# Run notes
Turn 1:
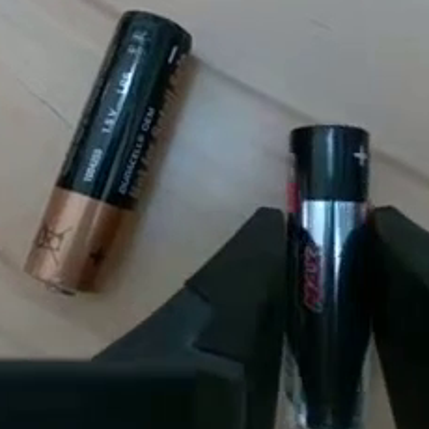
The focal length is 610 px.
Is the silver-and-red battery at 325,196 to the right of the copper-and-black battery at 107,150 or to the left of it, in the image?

Right

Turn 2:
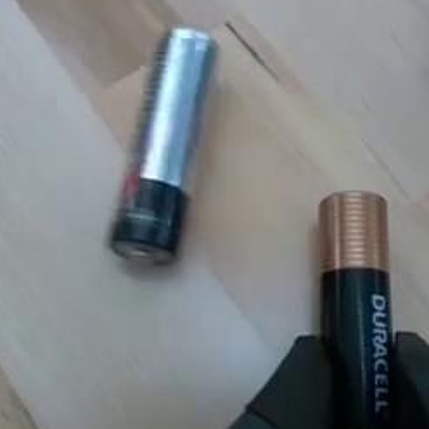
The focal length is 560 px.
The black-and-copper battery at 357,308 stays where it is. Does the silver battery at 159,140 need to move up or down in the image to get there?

Down

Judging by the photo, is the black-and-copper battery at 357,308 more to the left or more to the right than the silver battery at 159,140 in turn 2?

Right

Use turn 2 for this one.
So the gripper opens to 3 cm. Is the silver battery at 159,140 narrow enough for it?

Yes

